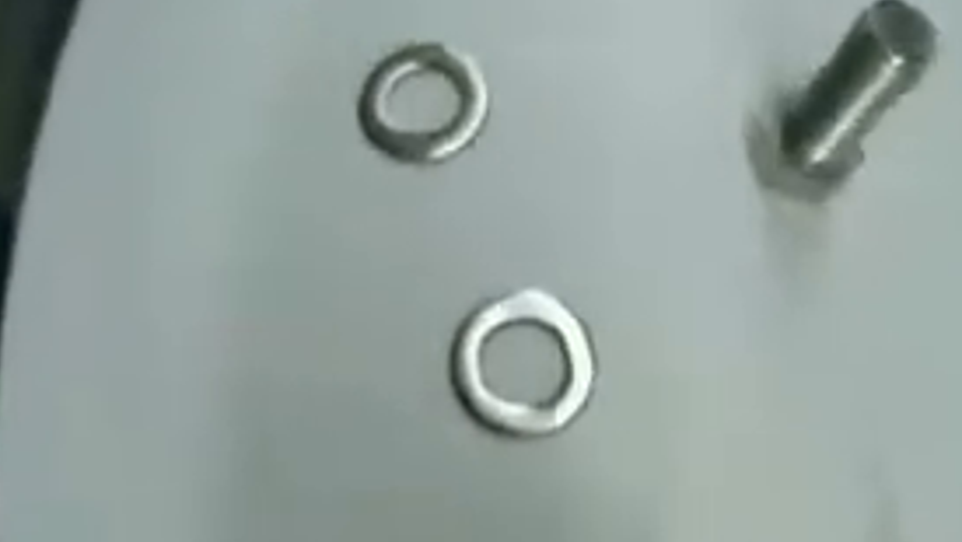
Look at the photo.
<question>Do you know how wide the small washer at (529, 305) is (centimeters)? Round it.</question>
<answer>The small washer at (529, 305): about 3 centimeters.</answer>
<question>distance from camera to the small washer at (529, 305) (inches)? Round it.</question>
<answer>The small washer at (529, 305) sits about 7 inches away.</answer>
